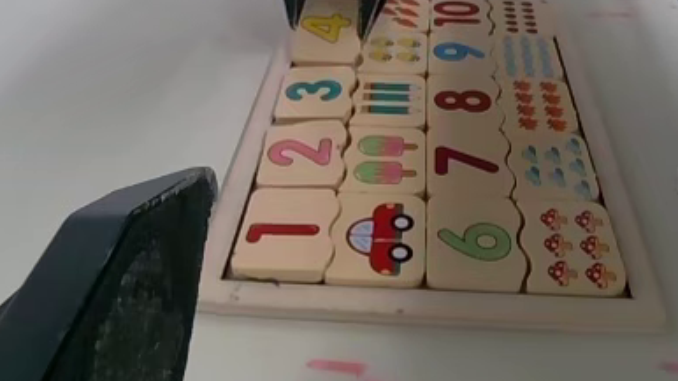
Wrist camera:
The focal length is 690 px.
### How far is the puzzle board at pixel (425, 172) located from the number tile at pixel (378, 230)?
(A) 0.005 m (B) 0.009 m (C) 0.017 m (D) 0.031 m
D

### Could you tell me the width of the number tile at pixel (378, 230)?
(A) 0.027 m (B) 0.046 m (C) 0.078 m
A

